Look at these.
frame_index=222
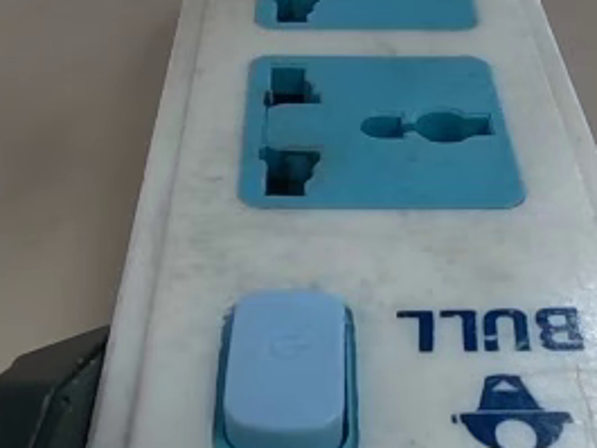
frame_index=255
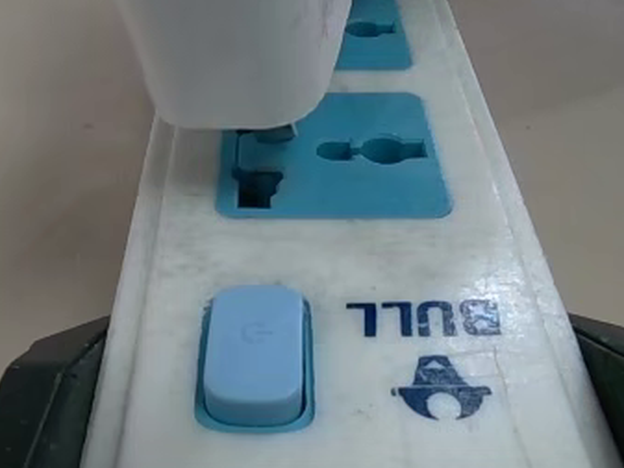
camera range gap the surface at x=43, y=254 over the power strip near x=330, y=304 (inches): 2.2
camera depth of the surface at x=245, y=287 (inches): 3.5
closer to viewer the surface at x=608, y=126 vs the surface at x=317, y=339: surface at x=317, y=339
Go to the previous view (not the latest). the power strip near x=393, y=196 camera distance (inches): 4.2
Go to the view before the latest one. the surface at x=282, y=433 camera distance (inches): 3.0
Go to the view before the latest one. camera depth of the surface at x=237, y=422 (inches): 3.0
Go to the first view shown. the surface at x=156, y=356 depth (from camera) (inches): 3.4
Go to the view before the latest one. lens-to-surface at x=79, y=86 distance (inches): 7.2
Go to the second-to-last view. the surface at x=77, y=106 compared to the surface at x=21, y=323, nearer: surface at x=21, y=323
